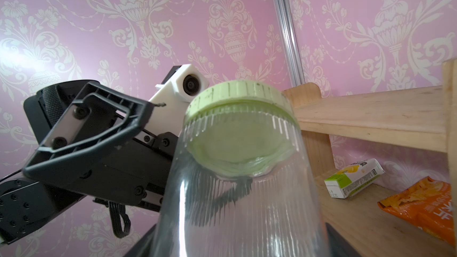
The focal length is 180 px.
The actual length of the small carton at 351,178 is close to 14.8 cm.
The orange snack bag at 423,210 lies at roughly 28.5 cm from the camera.
Measured point to point, the orange snack bag at 423,210 and the small carton at 351,178 are 14.1 cm apart.
